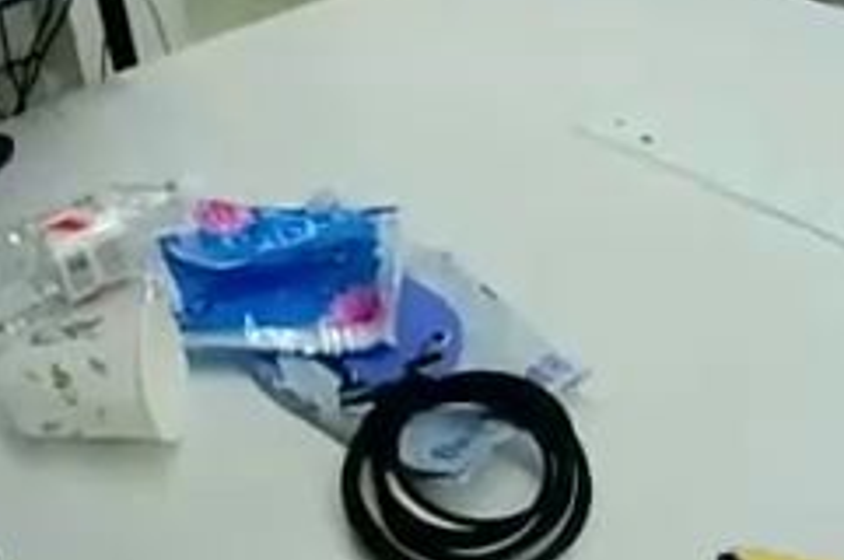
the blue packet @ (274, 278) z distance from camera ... 41.1 cm
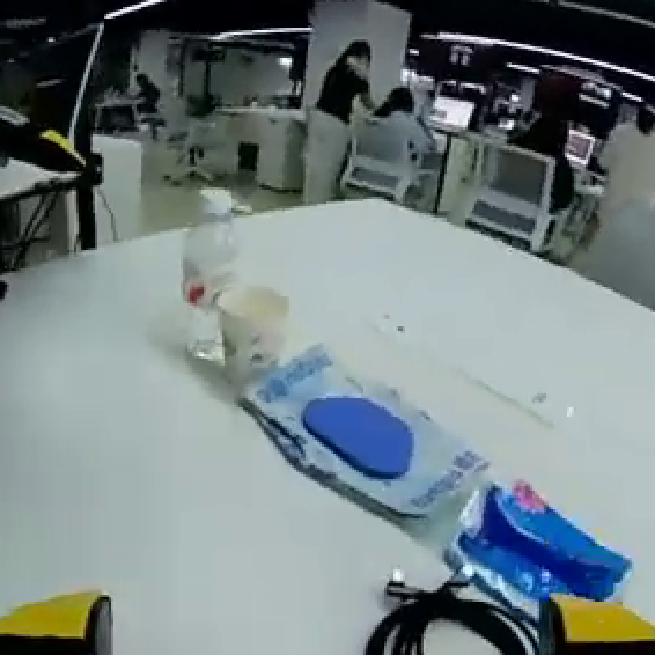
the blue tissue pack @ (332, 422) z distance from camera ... 43.3 cm
